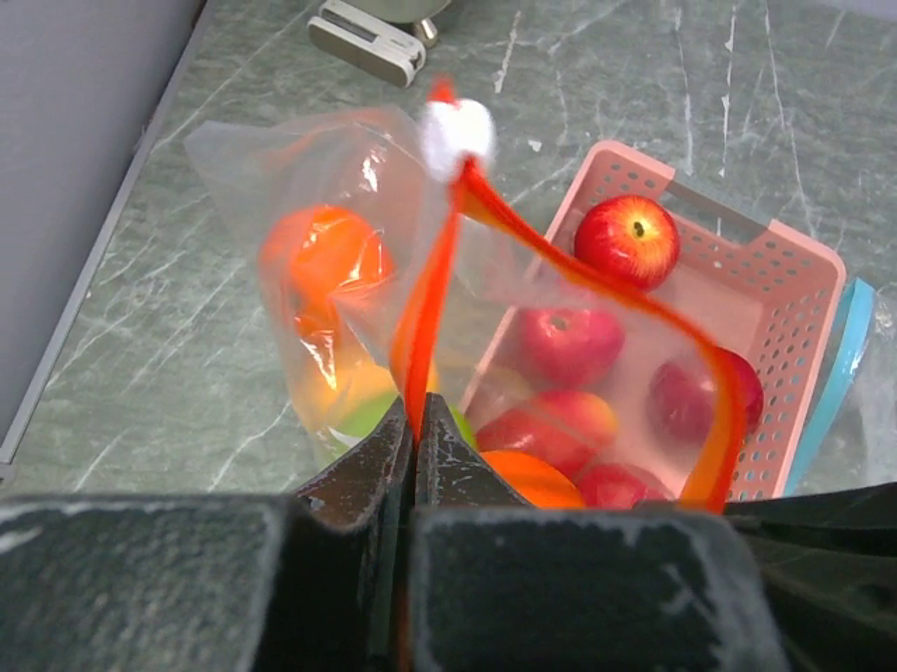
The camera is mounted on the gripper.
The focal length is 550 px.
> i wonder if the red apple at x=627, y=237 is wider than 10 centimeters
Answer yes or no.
no
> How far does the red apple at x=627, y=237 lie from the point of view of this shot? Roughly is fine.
40 centimeters
